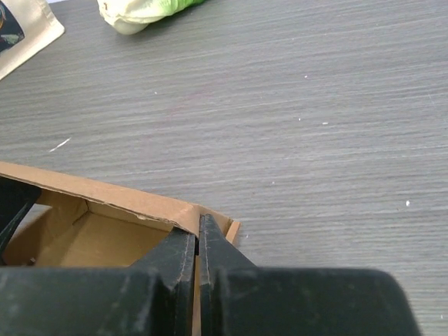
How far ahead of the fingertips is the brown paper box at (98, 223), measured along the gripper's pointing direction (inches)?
Roughly 1.8 inches.
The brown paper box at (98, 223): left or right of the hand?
Left!
